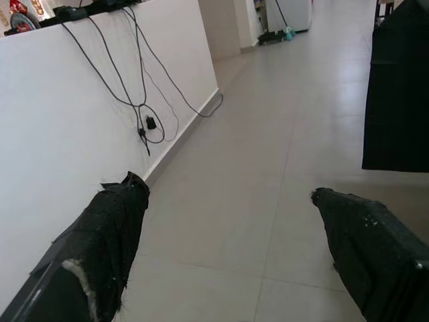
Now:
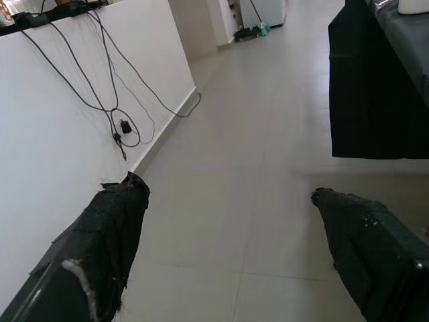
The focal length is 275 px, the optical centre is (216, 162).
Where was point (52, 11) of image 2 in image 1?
[90, 6]
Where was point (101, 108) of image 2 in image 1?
[129, 103]
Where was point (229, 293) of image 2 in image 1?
[250, 297]
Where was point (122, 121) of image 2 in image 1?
[147, 117]
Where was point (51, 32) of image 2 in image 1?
[89, 26]
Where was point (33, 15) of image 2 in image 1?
[72, 8]
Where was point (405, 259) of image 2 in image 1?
on the gripper
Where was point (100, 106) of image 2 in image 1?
[128, 101]
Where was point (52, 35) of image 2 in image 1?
[89, 29]
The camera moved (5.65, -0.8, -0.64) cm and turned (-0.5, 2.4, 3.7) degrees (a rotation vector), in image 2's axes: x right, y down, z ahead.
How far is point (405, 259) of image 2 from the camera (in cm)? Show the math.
In image 1: it moves with the camera, so can't triangulate
Estimated depth ~ 6.2 cm
